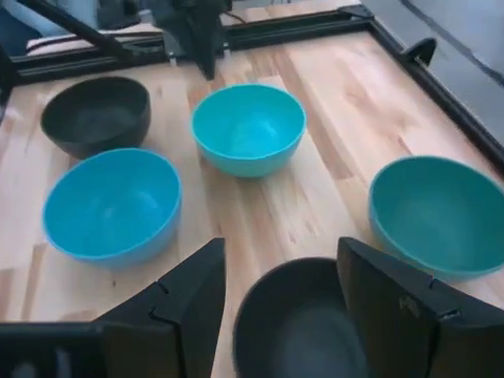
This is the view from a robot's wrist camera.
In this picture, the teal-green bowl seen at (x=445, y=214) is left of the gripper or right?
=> Right.
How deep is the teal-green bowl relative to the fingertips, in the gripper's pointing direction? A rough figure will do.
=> About 11 inches.
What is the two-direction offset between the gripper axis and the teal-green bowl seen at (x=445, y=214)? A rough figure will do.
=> Right 9 inches, down 4 inches.
